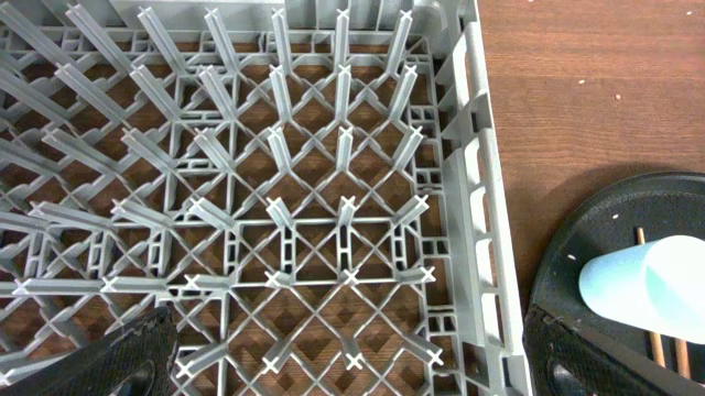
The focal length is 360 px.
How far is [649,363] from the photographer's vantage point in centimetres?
6.3

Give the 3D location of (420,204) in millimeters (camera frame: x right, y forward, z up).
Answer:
(48, 261, -3)

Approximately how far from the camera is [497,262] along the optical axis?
0.250 metres

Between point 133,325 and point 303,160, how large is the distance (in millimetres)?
278

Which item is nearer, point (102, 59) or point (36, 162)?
point (36, 162)

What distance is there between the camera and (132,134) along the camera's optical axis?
0.853 ft

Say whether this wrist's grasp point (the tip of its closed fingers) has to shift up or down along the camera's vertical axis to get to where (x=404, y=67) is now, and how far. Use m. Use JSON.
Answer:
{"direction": "up", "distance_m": 0.140}

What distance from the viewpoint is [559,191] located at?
36.9 centimetres

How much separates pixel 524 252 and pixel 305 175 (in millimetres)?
227

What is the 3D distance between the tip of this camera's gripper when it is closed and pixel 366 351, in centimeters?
23.8

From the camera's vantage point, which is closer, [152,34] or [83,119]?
[152,34]

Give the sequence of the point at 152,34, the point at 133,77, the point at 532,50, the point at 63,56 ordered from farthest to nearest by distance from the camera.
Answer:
1. the point at 532,50
2. the point at 63,56
3. the point at 152,34
4. the point at 133,77

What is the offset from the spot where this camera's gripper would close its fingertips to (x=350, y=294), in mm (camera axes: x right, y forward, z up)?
(-1, 225, -51)

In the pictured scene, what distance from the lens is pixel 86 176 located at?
330mm

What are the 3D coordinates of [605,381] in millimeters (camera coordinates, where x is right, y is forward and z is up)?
(47, 66, -34)

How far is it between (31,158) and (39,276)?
10.0cm

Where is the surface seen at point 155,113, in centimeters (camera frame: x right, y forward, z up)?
(-19.4, 34.9, 8.4)

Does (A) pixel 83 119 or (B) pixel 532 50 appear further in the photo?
(B) pixel 532 50

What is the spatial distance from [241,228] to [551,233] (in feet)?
0.990

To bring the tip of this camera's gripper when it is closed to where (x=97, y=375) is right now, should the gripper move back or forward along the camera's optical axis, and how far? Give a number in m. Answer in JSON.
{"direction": "back", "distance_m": 0.029}

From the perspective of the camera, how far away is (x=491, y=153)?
0.264m

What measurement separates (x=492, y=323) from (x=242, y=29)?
0.364m

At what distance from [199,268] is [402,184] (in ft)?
0.661

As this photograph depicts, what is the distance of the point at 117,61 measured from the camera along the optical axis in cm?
33.9

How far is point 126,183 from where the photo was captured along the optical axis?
1.069 ft

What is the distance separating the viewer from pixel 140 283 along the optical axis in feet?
0.874

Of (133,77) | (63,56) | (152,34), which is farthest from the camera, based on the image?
(63,56)
